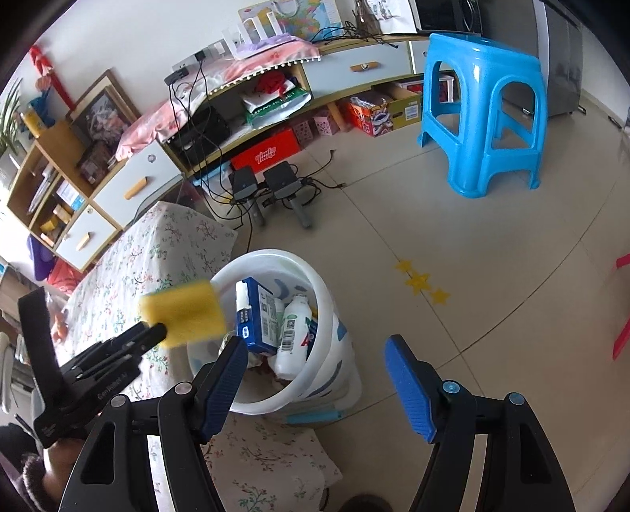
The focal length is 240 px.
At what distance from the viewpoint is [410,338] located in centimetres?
46.7

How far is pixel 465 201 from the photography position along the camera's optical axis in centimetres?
61.2

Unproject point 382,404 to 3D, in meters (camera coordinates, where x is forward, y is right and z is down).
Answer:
(0.409, 0.134, 0.291)

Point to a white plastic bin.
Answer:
(316, 377)

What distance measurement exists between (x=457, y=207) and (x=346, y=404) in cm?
58.8

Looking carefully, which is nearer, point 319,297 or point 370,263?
point 319,297

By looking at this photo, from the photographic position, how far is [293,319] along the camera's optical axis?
302mm

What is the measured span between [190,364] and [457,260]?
582 millimetres

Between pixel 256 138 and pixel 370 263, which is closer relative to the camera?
pixel 370 263

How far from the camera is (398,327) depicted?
489 mm

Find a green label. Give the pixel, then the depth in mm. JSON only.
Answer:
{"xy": [290, 319], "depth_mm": 303}

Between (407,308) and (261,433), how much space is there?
0.39 meters

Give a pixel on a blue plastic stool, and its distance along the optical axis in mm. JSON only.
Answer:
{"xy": [485, 111], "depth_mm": 419}

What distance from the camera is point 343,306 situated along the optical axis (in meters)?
0.55

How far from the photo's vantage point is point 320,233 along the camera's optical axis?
69.5 cm

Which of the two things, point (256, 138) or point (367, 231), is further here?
point (256, 138)

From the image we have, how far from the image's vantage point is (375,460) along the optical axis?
34.5 cm

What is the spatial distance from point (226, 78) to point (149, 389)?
0.89 m

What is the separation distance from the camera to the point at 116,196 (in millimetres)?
687

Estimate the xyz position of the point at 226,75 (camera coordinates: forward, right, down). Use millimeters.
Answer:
(643, -306, -636)

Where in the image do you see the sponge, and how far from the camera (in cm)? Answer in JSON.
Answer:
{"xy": [182, 312], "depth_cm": 21.9}
